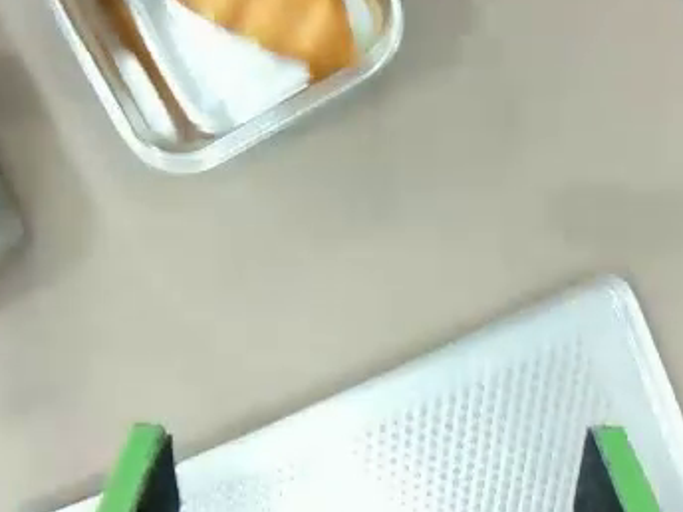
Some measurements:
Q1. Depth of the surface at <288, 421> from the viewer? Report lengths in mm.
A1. around 376 mm

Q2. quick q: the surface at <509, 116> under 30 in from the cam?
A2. yes

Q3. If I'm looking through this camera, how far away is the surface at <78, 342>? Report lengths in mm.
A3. around 384 mm

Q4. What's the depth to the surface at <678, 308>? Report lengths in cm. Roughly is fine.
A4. around 34 cm

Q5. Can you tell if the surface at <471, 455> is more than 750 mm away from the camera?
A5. no

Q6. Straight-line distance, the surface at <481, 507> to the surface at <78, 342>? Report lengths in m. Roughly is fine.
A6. around 0.24 m

